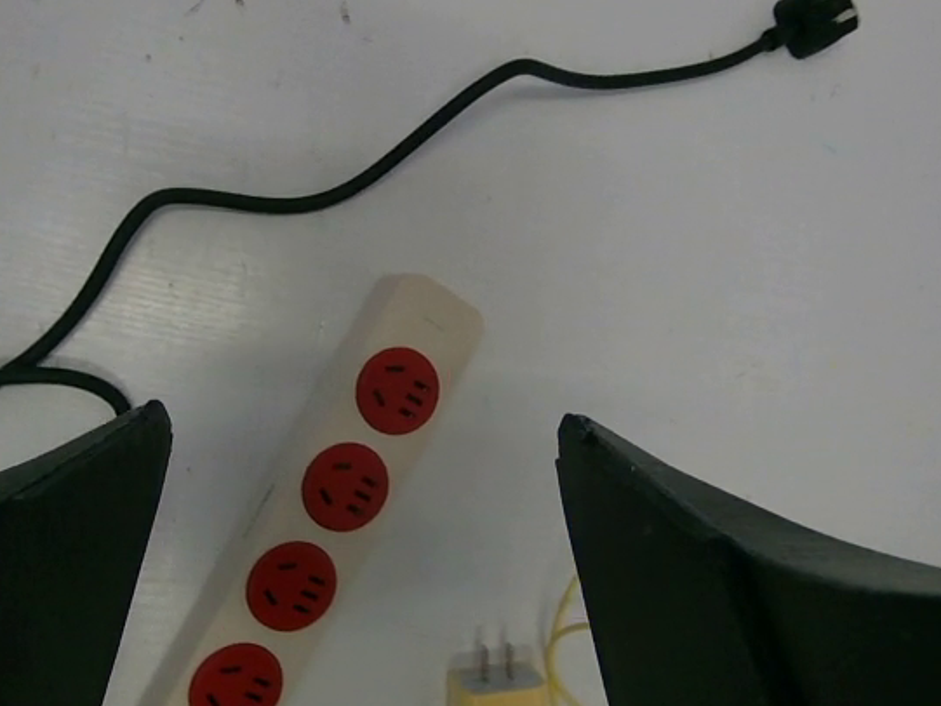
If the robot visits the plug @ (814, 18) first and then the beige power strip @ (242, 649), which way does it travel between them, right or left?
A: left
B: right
A
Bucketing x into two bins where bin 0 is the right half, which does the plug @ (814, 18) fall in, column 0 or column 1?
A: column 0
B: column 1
A
